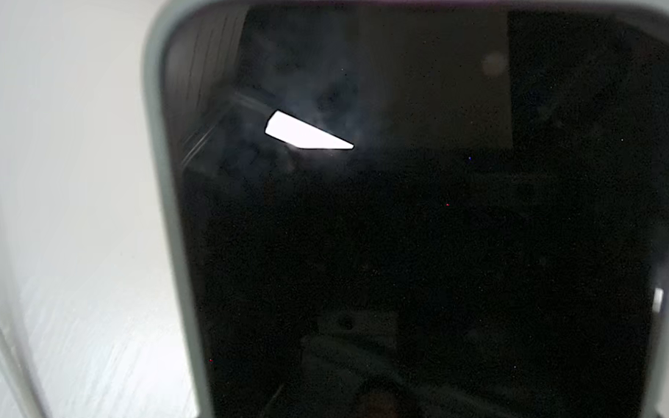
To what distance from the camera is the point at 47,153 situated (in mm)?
211

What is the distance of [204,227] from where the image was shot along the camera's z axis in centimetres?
7.8

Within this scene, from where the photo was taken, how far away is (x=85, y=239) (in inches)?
8.54

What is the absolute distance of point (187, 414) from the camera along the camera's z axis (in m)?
0.230

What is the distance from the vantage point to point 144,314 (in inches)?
8.76

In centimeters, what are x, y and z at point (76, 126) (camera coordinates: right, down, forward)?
(-9.5, -3.1, 20.8)

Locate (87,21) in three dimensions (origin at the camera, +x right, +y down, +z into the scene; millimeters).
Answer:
(-90, -67, 200)

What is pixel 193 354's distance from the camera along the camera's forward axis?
3.33 inches

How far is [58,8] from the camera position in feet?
0.656

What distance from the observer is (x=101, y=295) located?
221mm

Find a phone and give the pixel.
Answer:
(423, 223)
